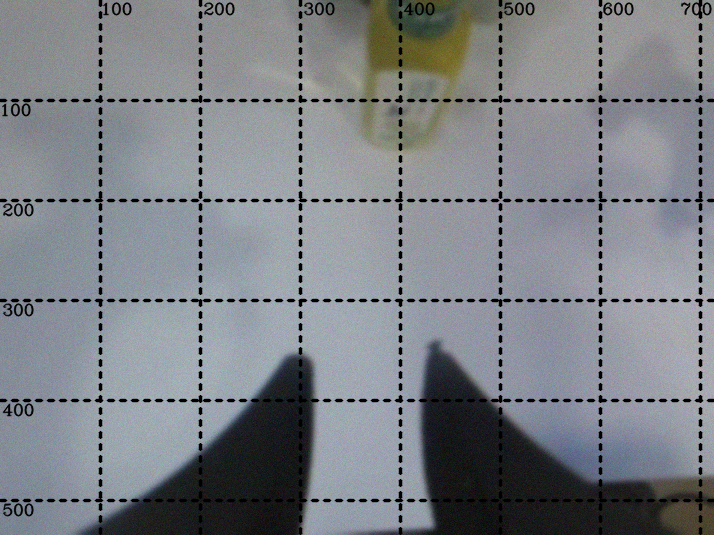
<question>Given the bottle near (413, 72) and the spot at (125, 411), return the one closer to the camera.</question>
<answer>bottle near (413, 72)</answer>
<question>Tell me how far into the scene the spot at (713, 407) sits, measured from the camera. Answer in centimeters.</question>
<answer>41.9</answer>
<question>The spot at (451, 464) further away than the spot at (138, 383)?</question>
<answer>No</answer>
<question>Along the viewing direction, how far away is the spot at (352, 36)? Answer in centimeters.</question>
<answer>46.8</answer>
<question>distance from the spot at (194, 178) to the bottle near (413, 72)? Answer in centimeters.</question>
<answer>20.5</answer>
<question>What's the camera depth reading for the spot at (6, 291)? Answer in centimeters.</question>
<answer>41.8</answer>
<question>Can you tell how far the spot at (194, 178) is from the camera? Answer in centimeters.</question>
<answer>44.0</answer>
